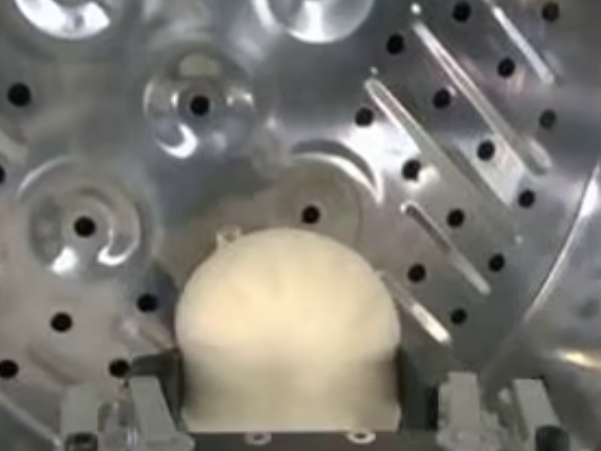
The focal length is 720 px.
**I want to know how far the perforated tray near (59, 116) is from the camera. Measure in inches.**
About 8.2 inches

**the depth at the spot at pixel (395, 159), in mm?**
About 239 millimeters

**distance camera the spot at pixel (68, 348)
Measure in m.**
About 0.230 meters

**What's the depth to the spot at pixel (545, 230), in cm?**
About 25.9 centimeters

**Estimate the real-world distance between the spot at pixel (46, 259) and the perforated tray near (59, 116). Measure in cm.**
About 4.5 centimeters

